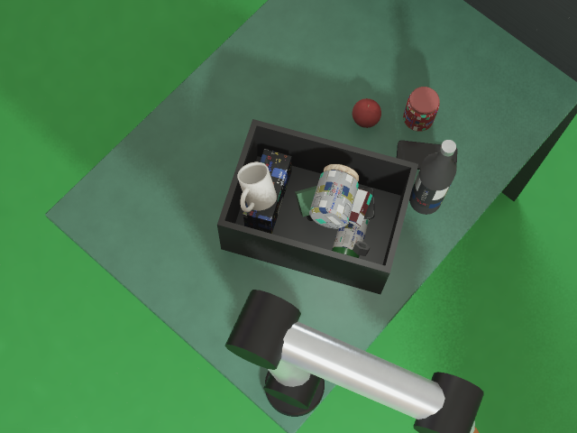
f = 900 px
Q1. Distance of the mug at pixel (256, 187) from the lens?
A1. 1.93 metres

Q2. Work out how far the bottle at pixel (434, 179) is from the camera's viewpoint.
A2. 1.94 metres

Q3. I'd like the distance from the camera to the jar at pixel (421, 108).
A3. 2.10 metres

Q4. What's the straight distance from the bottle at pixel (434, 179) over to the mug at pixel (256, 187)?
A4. 0.38 metres

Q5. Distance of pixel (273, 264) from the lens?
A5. 2.07 metres

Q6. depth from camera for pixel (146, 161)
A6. 2.15 metres

